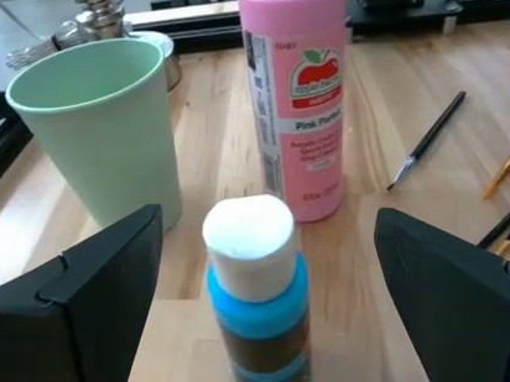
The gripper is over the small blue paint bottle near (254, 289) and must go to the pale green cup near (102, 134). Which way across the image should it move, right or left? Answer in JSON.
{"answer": "left"}
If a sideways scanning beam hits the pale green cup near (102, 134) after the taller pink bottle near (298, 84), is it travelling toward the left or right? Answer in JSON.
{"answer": "left"}
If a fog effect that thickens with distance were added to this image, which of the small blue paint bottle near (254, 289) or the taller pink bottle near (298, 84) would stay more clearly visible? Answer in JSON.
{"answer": "the small blue paint bottle"}
